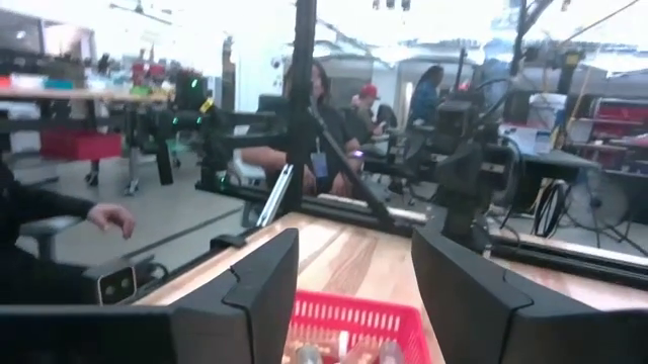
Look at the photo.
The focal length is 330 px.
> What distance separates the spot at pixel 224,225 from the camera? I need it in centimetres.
286.4 centimetres
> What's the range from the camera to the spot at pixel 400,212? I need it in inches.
29.1 inches
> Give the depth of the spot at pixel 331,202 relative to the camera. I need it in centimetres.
79.7 centimetres
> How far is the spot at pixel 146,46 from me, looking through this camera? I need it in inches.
159.8 inches
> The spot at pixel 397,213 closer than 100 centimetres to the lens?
Yes
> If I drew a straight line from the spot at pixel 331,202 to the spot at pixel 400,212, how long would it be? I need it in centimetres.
16.5 centimetres
